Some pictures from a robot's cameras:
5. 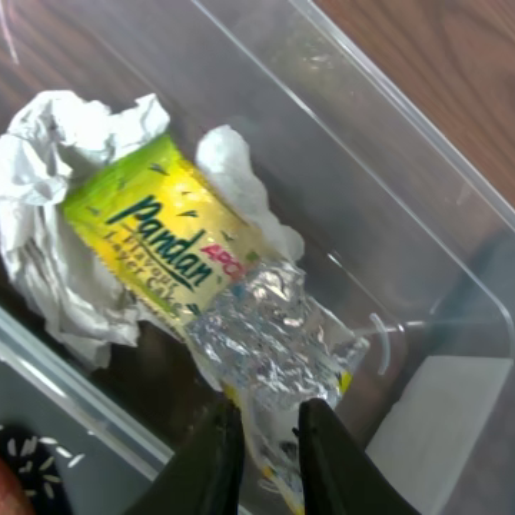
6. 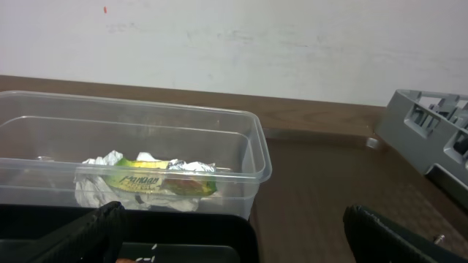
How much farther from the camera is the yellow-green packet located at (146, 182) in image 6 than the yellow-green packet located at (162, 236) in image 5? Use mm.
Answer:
41 mm.
